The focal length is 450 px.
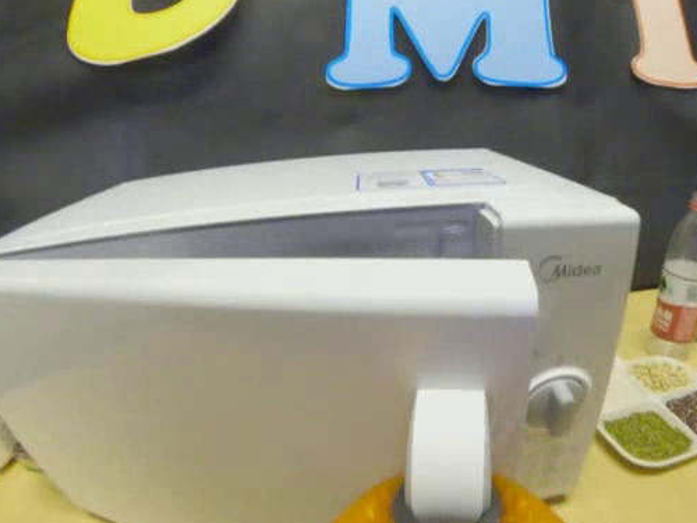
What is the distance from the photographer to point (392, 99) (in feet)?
1.953

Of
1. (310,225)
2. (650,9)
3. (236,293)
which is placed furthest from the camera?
(650,9)

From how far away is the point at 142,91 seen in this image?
55.2cm

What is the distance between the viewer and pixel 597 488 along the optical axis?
287 mm

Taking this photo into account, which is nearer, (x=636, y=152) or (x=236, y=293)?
(x=236, y=293)

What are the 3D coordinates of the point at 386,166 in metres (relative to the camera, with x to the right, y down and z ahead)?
(0.026, -0.080, 0.322)

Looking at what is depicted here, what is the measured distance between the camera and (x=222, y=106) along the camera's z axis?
57.7 cm

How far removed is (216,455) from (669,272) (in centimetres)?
47.1

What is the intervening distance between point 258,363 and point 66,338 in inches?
3.80

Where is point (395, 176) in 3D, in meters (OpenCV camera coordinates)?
(0.029, -0.062, 0.280)

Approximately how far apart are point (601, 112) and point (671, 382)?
476 millimetres

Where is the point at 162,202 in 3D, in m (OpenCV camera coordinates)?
(-0.120, -0.043, 0.265)

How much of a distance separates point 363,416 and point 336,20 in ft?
2.015

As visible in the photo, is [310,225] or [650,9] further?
[650,9]

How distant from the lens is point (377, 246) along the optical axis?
21.9cm

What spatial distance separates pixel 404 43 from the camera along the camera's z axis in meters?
0.574

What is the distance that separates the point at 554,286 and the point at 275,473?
16.1cm

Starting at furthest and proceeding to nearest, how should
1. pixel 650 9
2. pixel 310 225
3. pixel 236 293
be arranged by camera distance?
pixel 650 9 > pixel 310 225 > pixel 236 293

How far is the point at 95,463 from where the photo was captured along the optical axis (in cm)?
20.5

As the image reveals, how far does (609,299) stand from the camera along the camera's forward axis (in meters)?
0.198

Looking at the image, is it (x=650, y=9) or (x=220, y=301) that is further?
(x=650, y=9)

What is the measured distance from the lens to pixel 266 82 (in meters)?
0.575

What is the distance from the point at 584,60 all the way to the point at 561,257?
579 mm
